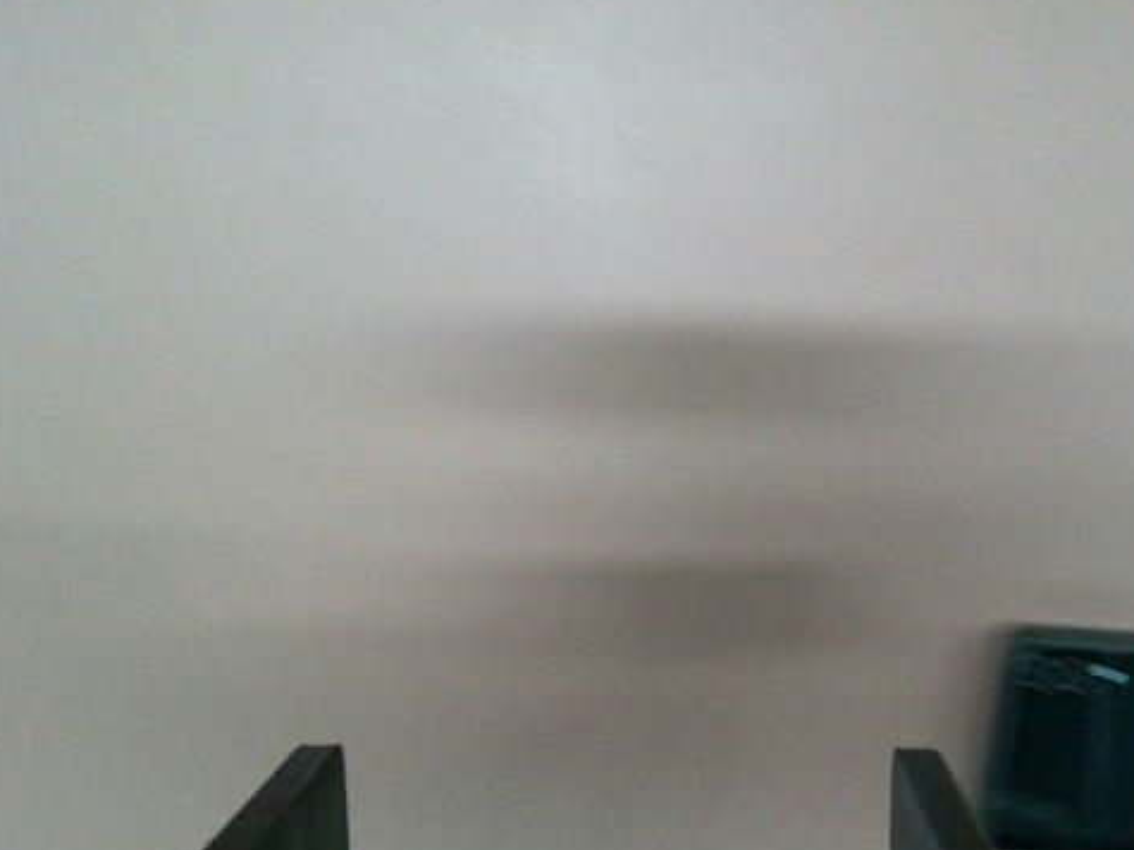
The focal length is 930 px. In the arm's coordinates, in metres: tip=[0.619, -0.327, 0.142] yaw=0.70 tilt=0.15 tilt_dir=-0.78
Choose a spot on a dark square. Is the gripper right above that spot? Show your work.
Dark square: at (1094, 738)
Spot straight below the gripper: (640, 498)
Offset right in the image: about 0.154 m
Offset up in the image: about -0.086 m
Image right, in the arm's axes = (cos(yaw), sin(yaw)) = (cos(0.70), sin(0.70)) = (0.765, 0.644)
Image up, in the arm's axes = (-sin(yaw), cos(yaw)) = (-0.644, 0.765)
Move = offset right * image right + offset up * image up = 0.154 * (0.765, 0.644) + (-0.086) * (-0.644, 0.765) = (0.173, 0.033) m
Target = tip + move = (0.619, -0.327) + (0.173, 0.033) = (0.792, -0.294) m
Length of the move = sqrt(0.173^2 + 0.033^2) = 0.176 m
Lined up (within 0.02 m)? 0.176 >= 0.02, so no
